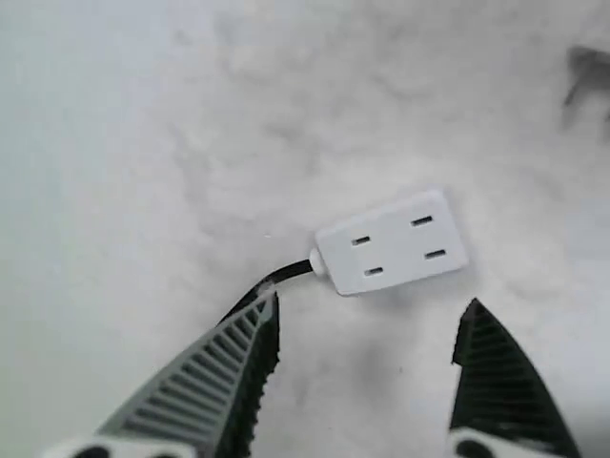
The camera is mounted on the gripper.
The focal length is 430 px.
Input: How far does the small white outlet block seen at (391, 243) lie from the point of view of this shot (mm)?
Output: The small white outlet block seen at (391, 243) sits about 142 mm away.
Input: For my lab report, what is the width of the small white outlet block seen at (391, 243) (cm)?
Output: Probably around 2.6 cm.
